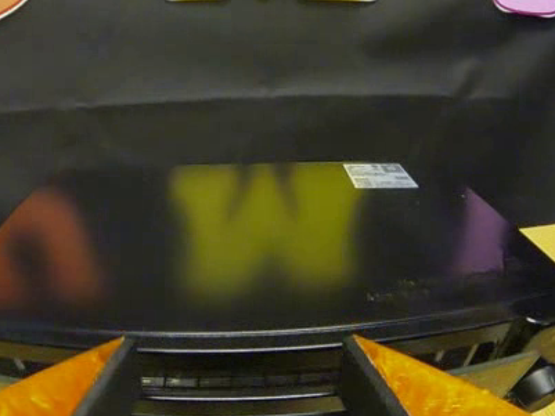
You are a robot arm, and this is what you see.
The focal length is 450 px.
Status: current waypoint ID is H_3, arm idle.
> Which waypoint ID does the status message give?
H_3
> Need depth of pixel 187,69 from the camera. (Unit: millimetres)
approximately 568 mm
> Range to the spot near 539,386, in millimetres?
approximately 176 mm
> If I drew a straight line from the spot near 539,386 to pixel 223,284, how long would it be, in millimetres?
approximately 167 mm
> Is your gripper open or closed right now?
My gripper is open.
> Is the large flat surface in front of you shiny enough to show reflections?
Yes, it is.
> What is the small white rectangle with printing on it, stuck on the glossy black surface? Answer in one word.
Label
